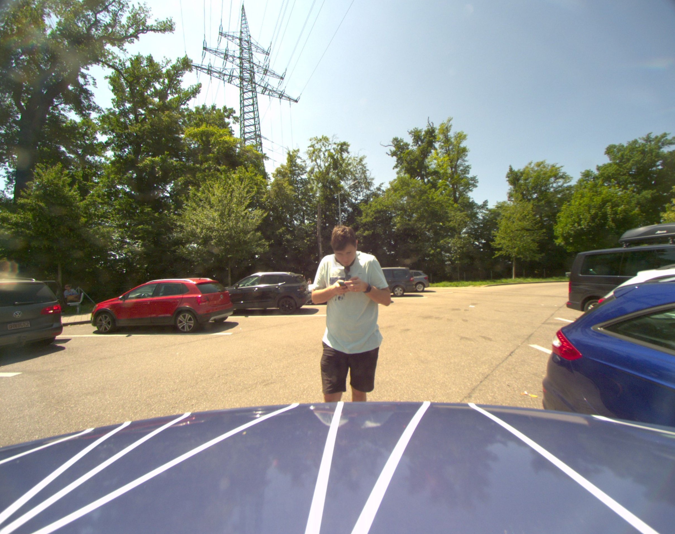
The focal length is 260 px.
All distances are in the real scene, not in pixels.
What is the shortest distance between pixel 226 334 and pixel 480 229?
3831 centimetres

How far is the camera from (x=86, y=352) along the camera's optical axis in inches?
232

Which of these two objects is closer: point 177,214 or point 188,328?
point 188,328

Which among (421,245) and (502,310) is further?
(421,245)

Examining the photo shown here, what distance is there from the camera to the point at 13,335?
5.20 m

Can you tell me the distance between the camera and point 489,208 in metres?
42.8

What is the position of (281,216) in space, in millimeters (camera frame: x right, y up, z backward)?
(-5466, 4884, -25271)

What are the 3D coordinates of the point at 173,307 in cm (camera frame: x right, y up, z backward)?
(-436, -109, -685)

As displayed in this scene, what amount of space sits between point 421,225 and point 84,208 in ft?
82.9

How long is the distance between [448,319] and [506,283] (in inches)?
702

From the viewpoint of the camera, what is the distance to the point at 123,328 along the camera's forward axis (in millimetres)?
7033

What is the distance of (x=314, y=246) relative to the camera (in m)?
27.0

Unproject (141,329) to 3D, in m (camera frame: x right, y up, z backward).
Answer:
(-5.31, -1.68, -6.97)

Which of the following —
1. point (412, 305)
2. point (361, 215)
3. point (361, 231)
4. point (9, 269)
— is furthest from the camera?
point (361, 215)

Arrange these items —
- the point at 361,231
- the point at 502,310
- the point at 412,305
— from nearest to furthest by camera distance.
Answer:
the point at 502,310 < the point at 412,305 < the point at 361,231

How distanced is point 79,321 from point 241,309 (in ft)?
19.1

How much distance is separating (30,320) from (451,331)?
9.55 meters

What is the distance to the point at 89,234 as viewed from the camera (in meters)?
13.1

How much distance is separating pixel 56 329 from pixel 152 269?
1657 centimetres

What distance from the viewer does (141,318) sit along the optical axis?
6999mm

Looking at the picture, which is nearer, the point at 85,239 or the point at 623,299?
the point at 623,299

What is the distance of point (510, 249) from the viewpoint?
28.2m

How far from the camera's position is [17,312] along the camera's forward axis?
5268 millimetres
